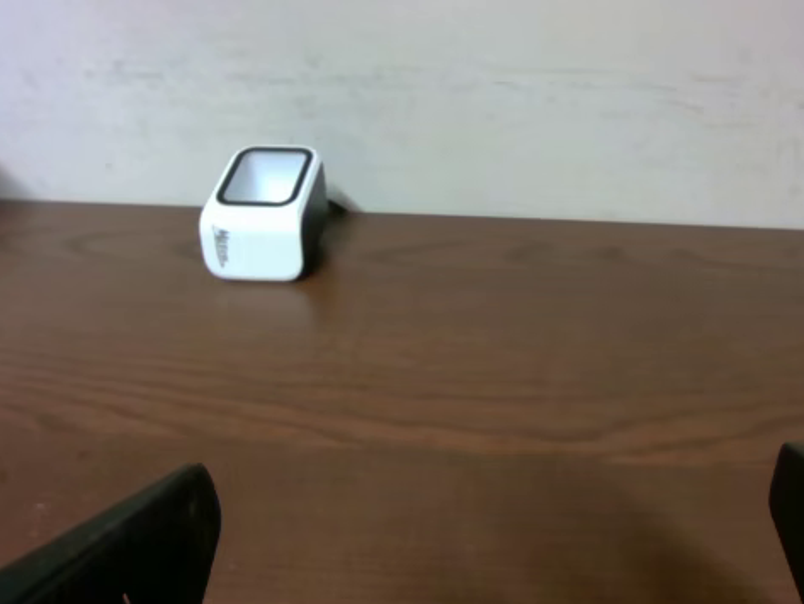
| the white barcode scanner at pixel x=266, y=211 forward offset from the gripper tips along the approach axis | 378mm |
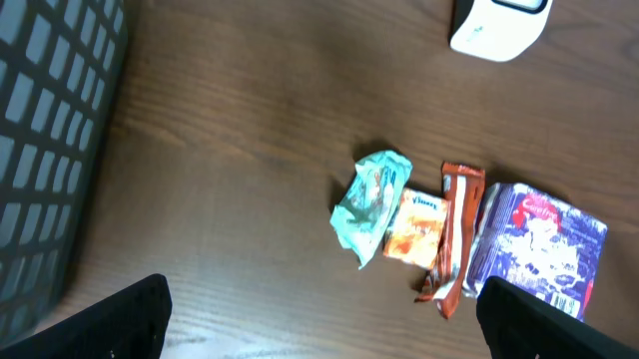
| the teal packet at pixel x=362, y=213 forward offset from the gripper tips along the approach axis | 199mm |
